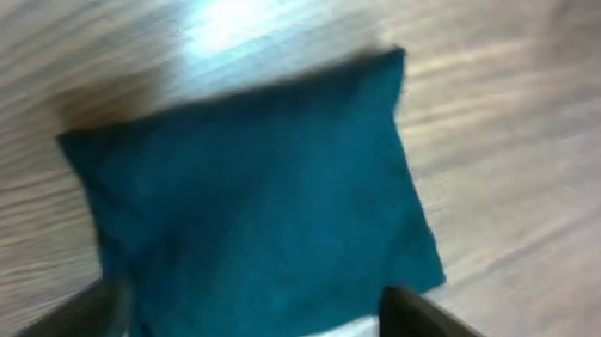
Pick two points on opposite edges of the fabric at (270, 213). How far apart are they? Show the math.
Real size ≈ 20.8 cm
Endpoints: (101, 256), (410, 178)
Size in the image = √((410 - 101)² + (256 - 178)²) = 319 px
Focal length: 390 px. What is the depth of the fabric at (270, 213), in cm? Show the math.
Depth = focal length · real size / size in the image = 390 · 20.8 / 319 = 25.4 cm
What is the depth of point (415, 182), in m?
0.277
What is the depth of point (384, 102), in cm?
24.4
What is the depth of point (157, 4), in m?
0.209
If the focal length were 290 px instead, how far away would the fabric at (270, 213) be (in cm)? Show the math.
Depth = focal length · real size / size in the image = 290 · 20.8 / 319 = 18.9 cm
